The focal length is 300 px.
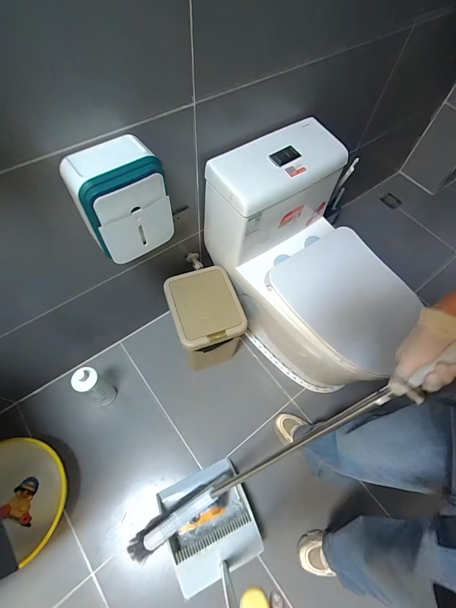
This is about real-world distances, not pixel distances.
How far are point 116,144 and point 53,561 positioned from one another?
1.132 m

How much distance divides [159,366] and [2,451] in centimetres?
55.5

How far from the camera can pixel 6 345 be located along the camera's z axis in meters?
1.003

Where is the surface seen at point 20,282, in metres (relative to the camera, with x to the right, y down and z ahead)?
(-0.522, -0.054, 0.756)

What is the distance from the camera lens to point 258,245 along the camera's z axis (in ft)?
3.346

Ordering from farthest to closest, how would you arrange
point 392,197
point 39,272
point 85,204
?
point 392,197
point 39,272
point 85,204

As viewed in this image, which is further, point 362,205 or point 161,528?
point 362,205

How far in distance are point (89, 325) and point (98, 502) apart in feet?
1.902

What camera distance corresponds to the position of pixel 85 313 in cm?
109.1

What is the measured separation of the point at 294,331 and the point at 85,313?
0.743 metres

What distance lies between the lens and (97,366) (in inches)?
43.97

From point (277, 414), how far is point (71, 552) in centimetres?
75.9

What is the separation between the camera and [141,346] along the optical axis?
1208 millimetres

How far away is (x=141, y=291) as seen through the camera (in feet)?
3.703

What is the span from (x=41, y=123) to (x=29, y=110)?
0.100ft

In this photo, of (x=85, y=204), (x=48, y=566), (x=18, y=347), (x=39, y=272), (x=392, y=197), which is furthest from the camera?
(x=392, y=197)

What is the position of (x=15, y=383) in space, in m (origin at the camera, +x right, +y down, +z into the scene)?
(-0.741, 0.277, 1.049)

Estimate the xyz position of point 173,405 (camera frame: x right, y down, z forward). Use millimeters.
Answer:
(-210, 387, 1146)

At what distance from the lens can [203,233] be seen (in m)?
1.023

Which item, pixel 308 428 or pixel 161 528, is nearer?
pixel 161 528

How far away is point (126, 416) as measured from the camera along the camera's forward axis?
42.36 inches

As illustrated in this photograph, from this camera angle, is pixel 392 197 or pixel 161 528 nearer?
pixel 161 528

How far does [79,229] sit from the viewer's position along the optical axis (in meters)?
0.705
